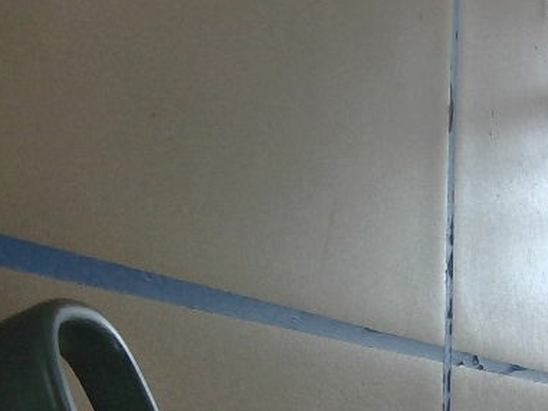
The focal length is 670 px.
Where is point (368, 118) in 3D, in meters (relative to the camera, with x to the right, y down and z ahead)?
(0.055, -0.050, 0.388)

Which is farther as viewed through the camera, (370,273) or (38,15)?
(370,273)

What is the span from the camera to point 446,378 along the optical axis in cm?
42.8

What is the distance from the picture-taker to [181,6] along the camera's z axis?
0.282 metres

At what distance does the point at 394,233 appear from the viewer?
0.397 metres

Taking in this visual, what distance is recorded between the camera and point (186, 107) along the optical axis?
277 mm

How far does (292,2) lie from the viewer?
34.3cm

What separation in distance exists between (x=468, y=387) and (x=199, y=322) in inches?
10.24

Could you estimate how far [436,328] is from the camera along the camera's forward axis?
424mm

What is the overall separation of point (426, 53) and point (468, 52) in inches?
2.97

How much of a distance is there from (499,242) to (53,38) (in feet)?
1.301

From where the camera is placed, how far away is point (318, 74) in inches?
13.93

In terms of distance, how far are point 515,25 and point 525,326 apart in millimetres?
272

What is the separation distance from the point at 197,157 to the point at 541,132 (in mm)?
460

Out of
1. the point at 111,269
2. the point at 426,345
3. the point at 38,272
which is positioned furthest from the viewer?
the point at 426,345

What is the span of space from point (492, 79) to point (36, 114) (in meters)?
0.419

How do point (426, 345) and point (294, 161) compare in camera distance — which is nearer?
point (294, 161)

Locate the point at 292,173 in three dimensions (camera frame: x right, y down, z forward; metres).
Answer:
(0.009, -0.016, 0.327)

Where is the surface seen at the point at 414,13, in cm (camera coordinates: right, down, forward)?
(9.4, -12.8, 44.9)

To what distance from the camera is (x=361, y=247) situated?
1.204 feet

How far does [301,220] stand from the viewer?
327 mm

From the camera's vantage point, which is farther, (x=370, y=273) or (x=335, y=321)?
(x=370, y=273)

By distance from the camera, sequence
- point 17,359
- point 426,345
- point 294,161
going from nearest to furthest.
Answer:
point 17,359, point 294,161, point 426,345
